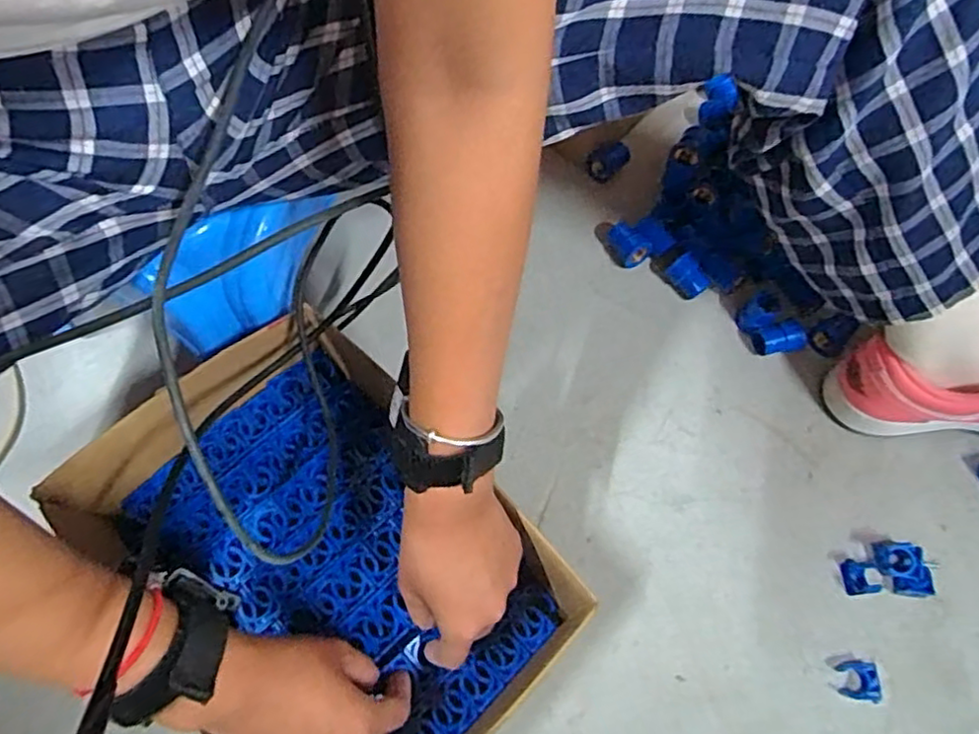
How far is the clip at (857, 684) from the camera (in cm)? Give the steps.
Edge pixels: (836, 689), (882, 689)
Physical size ≈ 3.5 cm
Size in pixels = 882 - 836 = 46 px
Focal length ≈ 660 px
Depth = focal length * physical size / size in pixels = 660 * 3.5 / 46 = 50.2 cm
